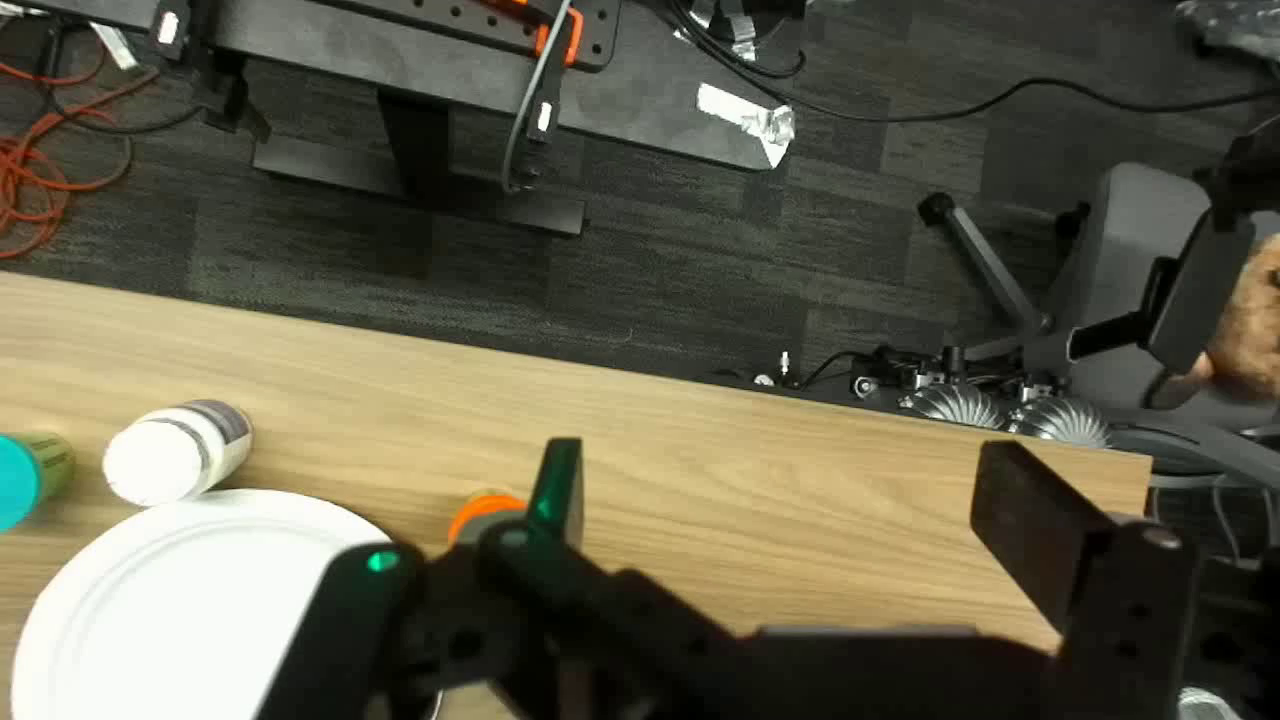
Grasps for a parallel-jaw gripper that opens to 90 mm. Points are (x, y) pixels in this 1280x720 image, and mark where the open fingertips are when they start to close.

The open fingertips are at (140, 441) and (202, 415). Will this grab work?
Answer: No

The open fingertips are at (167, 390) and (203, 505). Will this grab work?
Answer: Yes

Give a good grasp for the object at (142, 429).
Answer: [[150, 391], [216, 507]]

